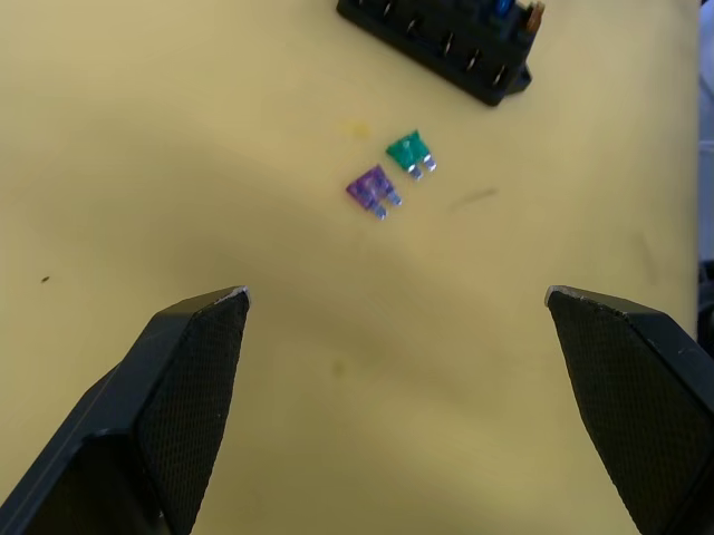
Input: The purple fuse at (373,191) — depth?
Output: It's roughly 18.0 cm from the lens.
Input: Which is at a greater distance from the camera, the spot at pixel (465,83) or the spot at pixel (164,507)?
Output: The more distant is the spot at pixel (465,83).
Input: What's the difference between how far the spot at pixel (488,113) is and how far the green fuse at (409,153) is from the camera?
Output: 2.9 cm more distance.
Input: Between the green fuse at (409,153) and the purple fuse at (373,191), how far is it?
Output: Estimated: 2.8 cm.
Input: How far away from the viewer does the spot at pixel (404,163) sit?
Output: It's 18.9 cm away.
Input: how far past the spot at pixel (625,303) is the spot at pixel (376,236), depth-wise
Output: Estimated 9.1 cm.
